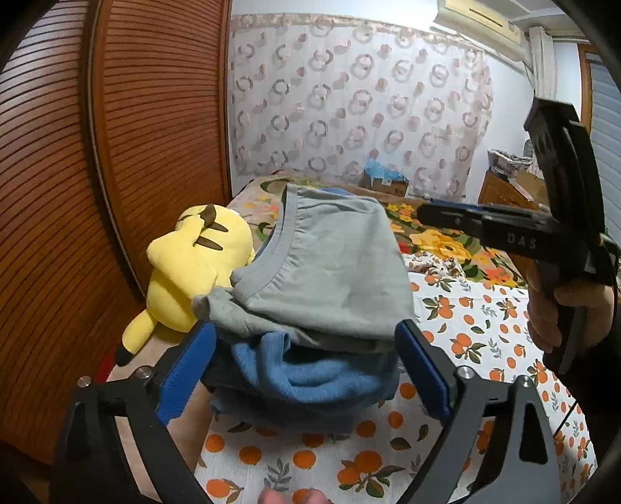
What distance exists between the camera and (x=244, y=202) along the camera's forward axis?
1027 millimetres

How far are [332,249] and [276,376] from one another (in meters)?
0.131

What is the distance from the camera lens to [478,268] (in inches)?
32.77

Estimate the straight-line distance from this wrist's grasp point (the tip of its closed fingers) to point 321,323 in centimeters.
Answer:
1.4

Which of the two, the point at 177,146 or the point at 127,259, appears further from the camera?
the point at 177,146

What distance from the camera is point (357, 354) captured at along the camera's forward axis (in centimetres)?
14.2

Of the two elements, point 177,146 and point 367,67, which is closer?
point 177,146

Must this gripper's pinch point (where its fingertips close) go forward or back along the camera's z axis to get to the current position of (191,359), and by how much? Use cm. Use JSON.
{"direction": "back", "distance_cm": 4.7}

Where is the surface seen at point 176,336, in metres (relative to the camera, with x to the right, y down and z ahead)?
(-0.303, 0.179, 0.491)

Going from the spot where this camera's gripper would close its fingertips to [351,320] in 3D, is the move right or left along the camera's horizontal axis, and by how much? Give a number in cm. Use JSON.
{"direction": "right", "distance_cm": 2.8}

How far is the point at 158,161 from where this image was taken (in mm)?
614

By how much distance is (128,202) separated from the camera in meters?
0.525

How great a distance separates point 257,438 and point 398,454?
134mm

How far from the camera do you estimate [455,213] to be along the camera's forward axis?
18.0cm

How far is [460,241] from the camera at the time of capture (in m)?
0.997

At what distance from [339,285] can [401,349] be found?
83mm

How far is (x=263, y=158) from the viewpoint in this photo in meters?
1.911

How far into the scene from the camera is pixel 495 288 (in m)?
0.343

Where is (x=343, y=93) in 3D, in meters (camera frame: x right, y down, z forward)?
(0.299, -1.283, 1.507)

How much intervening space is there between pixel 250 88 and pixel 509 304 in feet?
6.810

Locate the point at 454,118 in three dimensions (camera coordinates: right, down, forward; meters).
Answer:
(1.215, -1.155, 1.421)

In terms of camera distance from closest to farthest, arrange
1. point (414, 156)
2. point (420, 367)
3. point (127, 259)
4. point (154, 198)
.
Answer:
point (420, 367) → point (127, 259) → point (154, 198) → point (414, 156)

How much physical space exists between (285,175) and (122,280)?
1.015m

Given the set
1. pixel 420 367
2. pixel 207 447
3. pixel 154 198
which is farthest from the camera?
pixel 154 198

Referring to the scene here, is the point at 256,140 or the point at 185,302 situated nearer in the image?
the point at 185,302

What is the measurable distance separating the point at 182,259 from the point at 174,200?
41.7 cm

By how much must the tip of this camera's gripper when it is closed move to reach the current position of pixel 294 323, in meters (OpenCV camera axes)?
(-0.006, 0.003, 0.011)
